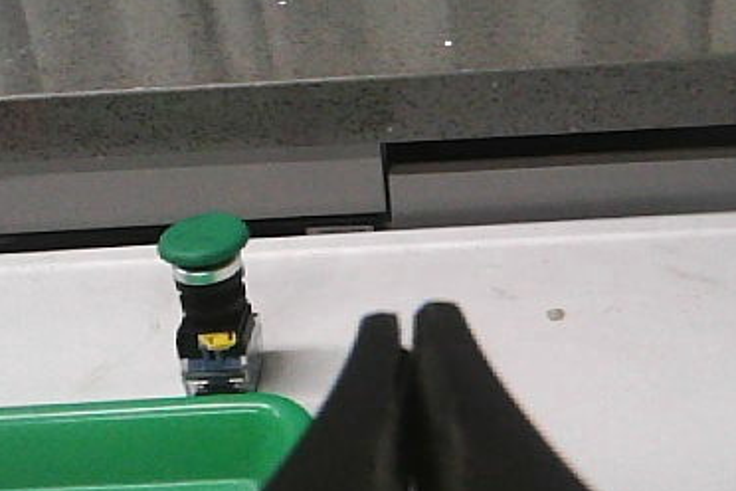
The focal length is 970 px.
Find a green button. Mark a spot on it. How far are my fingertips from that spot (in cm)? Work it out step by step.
Where the fingertips would meet: at (426, 383), depth: about 11.7 cm
Green button: at (198, 242), depth: about 41.1 cm
Forward = object depth - fingertip depth = 41.1 - 11.7 = 29.4 cm
Right of the fingertips: about -8.8 cm
Down from the fingertips: about 2.2 cm
Distance = sqrt(forward^2 + right^2 + down^2) = sqrt(29.4^2 + (-8.8)^2 + 2.2^2) = 30.8 cm
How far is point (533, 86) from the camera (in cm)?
51.9
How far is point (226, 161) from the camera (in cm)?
54.9
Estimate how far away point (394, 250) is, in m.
0.544
